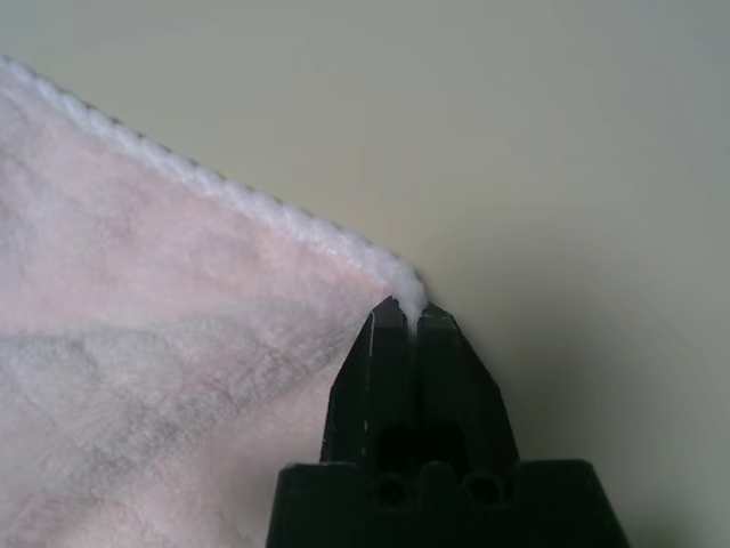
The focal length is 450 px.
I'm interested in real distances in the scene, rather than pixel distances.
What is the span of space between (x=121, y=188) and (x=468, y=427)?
0.120m

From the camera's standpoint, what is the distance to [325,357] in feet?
0.408

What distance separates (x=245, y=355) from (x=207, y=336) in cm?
1.3

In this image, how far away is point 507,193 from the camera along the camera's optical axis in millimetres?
142

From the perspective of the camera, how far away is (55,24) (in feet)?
0.511

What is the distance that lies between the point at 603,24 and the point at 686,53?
30mm

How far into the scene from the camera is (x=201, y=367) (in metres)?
0.123

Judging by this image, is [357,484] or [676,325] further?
[676,325]

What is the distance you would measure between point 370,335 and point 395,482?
4.4 cm

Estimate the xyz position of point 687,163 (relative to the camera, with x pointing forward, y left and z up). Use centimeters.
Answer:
(14.8, -10.8, 3.7)

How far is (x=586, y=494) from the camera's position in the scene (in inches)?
2.38

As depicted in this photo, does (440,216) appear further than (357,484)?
Yes

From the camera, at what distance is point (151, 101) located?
0.146 m

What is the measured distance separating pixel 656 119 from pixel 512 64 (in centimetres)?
5.2

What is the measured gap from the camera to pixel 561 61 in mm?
158

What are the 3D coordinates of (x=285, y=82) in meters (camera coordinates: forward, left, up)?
(0.151, 0.025, 0.064)

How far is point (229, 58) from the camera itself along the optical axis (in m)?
0.153

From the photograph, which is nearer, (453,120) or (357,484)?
(357,484)

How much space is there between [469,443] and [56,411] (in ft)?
0.359

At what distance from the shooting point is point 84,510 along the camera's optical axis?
11.4 cm

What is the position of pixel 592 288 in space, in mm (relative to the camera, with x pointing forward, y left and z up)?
(134, -69, -4)
